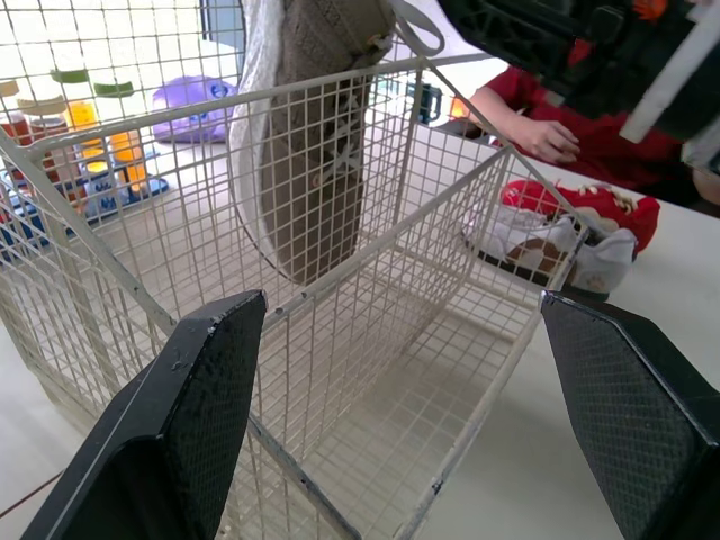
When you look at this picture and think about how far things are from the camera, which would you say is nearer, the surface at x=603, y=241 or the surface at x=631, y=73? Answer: The surface at x=631, y=73 is closer to the camera.
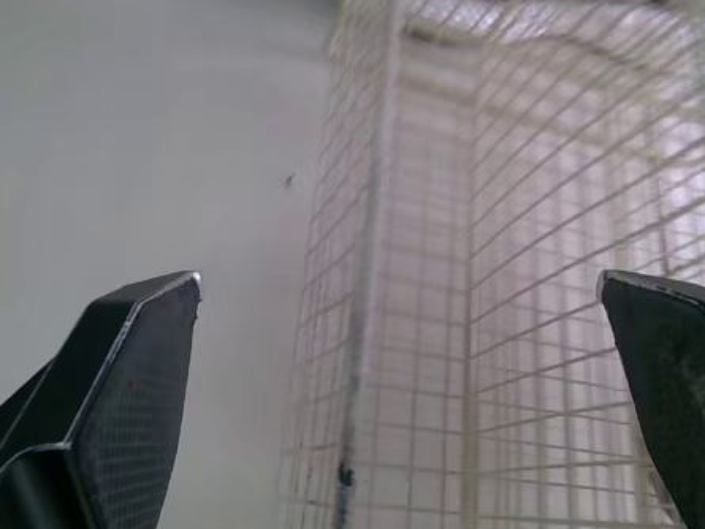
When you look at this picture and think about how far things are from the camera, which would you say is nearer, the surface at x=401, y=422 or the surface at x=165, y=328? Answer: The surface at x=165, y=328 is closer to the camera.
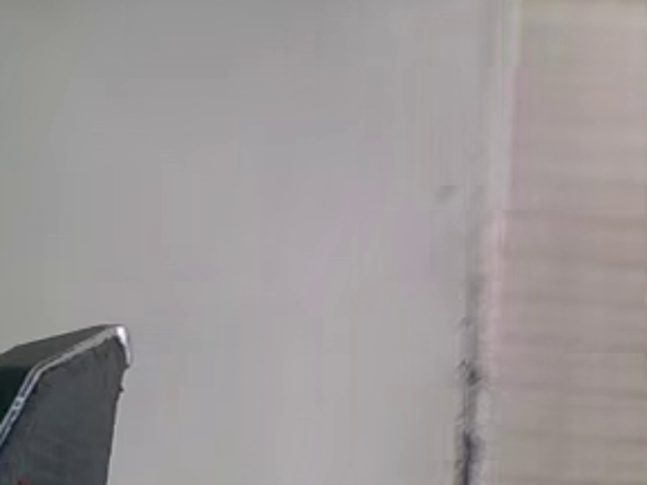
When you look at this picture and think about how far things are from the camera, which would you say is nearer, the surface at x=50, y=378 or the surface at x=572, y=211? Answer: The surface at x=50, y=378 is closer to the camera.
